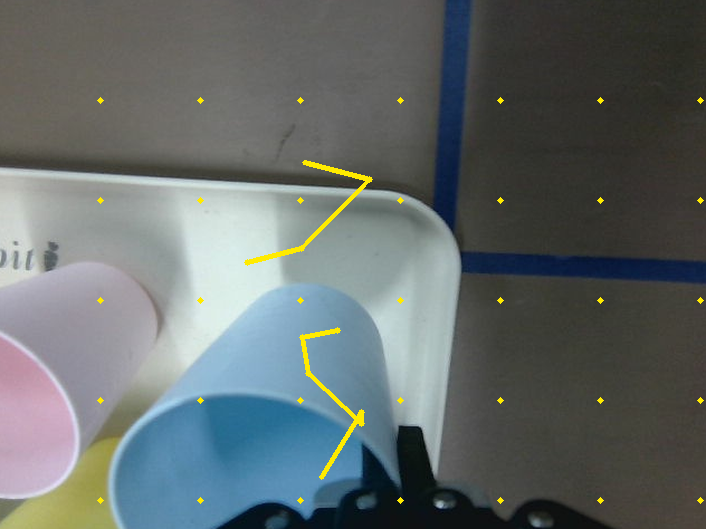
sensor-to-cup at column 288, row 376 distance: 13 cm
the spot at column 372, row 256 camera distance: 23 cm
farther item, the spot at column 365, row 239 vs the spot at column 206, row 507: the spot at column 365, row 239
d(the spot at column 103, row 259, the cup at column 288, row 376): 16 cm
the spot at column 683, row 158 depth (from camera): 21 cm
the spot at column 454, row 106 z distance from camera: 21 cm
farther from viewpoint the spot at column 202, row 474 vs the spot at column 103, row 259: the spot at column 103, row 259
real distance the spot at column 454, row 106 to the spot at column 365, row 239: 7 cm
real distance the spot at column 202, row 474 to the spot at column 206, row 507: 1 cm
